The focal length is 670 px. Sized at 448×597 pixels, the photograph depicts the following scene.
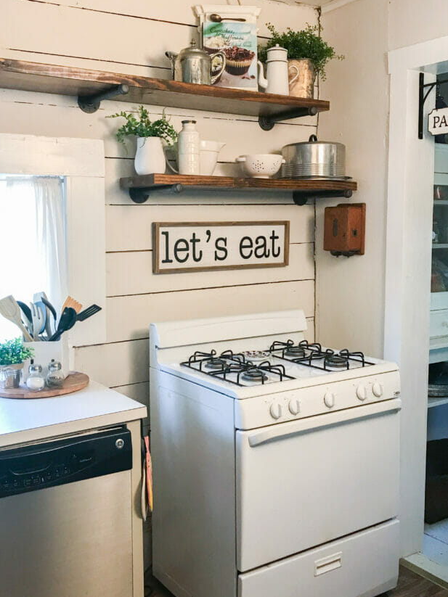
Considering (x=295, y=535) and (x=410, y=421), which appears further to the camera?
(x=410, y=421)

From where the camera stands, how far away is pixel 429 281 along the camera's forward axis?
2.86 meters

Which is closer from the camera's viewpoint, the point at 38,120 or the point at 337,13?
the point at 38,120

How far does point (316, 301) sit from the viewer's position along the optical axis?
10.5 feet

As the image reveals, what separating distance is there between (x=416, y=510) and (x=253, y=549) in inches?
41.0

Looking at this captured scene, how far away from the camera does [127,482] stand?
6.69 feet

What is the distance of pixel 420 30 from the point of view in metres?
2.60

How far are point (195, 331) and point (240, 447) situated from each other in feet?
2.08

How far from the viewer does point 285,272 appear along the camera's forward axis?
3082mm

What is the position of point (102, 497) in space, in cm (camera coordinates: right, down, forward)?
(-36, 59, 199)

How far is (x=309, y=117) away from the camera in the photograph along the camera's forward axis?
310 cm

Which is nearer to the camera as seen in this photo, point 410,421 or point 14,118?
point 14,118

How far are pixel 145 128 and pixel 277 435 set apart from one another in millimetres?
1198

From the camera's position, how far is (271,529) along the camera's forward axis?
87.6 inches

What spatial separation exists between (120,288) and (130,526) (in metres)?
0.93

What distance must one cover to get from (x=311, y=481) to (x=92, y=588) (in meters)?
0.80

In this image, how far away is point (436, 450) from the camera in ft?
11.1

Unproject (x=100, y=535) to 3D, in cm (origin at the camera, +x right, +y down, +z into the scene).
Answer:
(-37, 71, 200)

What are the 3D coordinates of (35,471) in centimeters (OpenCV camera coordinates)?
(-52, 48, 184)

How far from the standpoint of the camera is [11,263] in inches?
95.2

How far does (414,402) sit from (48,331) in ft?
5.09
